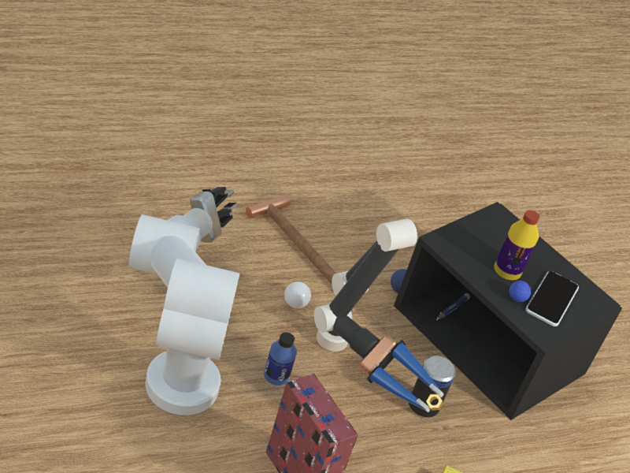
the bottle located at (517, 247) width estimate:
0.2 ft
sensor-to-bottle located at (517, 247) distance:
7.5 ft
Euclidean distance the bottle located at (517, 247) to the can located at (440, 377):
1.0 ft
